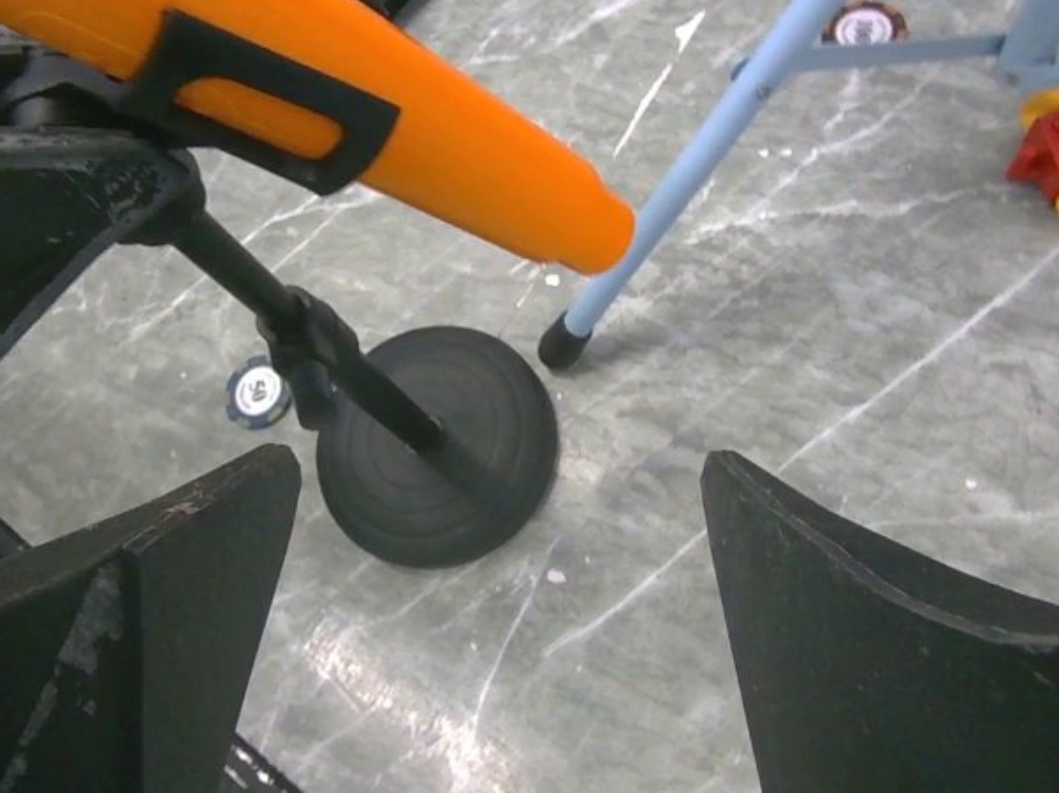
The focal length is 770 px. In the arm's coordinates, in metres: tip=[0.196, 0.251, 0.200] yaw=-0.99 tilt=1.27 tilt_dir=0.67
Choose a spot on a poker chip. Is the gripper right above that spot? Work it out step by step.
Poker chip: pixel (259, 398)
Where the gripper would land: (635, 578)
Error right in the image ≈ -0.189 m
Error up in the image ≈ 0.095 m
Image right, in the arm's axes = (cos(yaw), sin(yaw)) = (cos(-0.99), sin(-0.99)) = (0.549, -0.836)
Image up, in the arm's axes = (-sin(yaw), cos(yaw)) = (0.836, 0.549)
Move = error right × image right + error up × image up = -0.189 × (0.549, -0.836) + 0.095 × (0.836, 0.549) = (-0.024, 0.210) m
Target = tip + move = (0.196, 0.251) + (-0.024, 0.210) = (0.172, 0.461) m
Distance to move = √((-0.024)² + 0.210²) = 0.211 m
Lined up (within 0.02 m)? 0.211 ≥ 0.02, so no
